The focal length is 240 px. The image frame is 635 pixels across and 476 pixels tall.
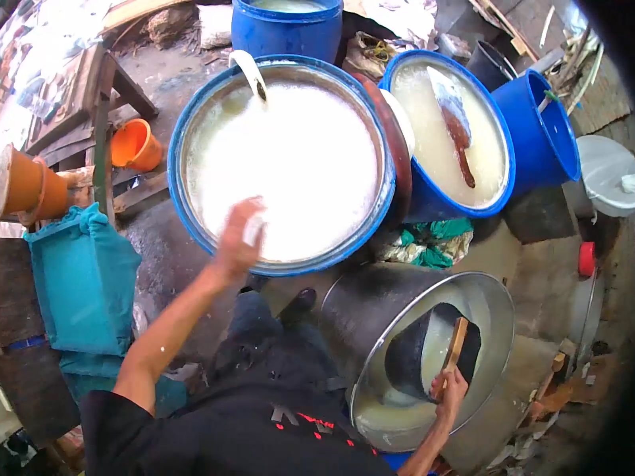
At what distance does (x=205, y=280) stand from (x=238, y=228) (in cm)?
10.8

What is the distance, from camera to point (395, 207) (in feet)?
2.443

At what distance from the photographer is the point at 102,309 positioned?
22.33 inches

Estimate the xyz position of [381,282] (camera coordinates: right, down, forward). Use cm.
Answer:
(26.7, 18.3, 97.0)

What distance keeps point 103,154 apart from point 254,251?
44.47 inches

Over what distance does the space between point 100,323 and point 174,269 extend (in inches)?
30.13

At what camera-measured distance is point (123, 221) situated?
4.021 ft

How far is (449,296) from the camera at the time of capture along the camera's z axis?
814 mm

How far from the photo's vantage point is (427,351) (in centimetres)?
59.1

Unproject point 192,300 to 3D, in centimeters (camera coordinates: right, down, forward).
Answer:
(-20.1, 10.4, 34.9)

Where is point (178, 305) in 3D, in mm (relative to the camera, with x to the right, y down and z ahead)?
(-222, 112, 336)

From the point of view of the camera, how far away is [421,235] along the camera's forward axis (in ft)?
4.314

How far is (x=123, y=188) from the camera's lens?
4.494 ft

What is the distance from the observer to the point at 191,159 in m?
0.589

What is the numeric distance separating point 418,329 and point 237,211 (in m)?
0.546

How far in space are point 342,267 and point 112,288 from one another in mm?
1229

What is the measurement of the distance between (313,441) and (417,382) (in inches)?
17.02

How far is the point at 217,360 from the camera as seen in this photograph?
15.23 inches
